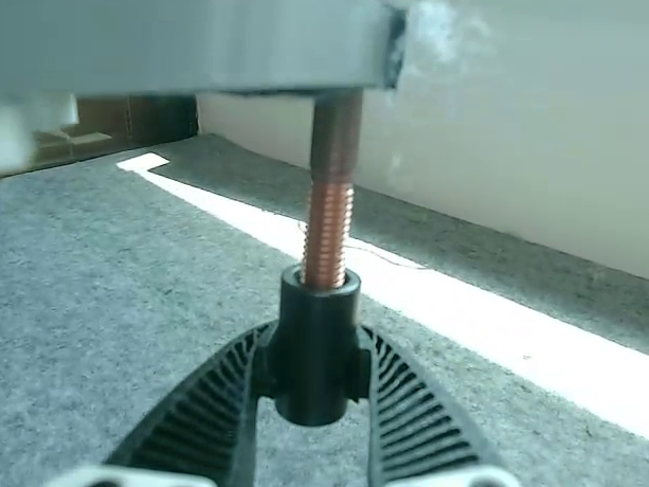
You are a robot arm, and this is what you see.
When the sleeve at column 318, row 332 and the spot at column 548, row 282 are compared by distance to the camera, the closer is the sleeve at column 318, row 332.
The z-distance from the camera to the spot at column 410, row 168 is 554 mm.
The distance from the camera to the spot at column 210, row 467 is 80 mm.
